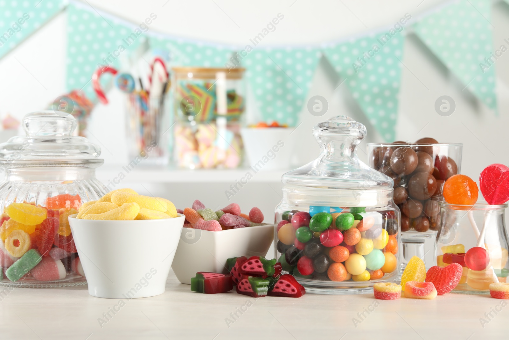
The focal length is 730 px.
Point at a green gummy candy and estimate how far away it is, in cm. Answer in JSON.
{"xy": [23, 265], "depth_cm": 72.4}
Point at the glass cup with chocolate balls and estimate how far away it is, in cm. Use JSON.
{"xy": [417, 184], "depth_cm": 77.8}
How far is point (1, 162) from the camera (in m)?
0.756
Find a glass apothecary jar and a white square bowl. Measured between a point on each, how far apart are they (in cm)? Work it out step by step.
Glass apothecary jar: at (338, 218), depth ≈ 68.9 cm
White square bowl: at (217, 249), depth ≈ 73.6 cm
Offset across the image ≈ 12.1 cm
Depth offset = 73.6 - 68.9 = 4.7 cm
Total distance = sqrt(offset across the image^2 + depth offset^2) = sqrt(12.1^2 + 4.7^2) = 13.0 cm
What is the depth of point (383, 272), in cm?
71.7
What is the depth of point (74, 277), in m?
0.741
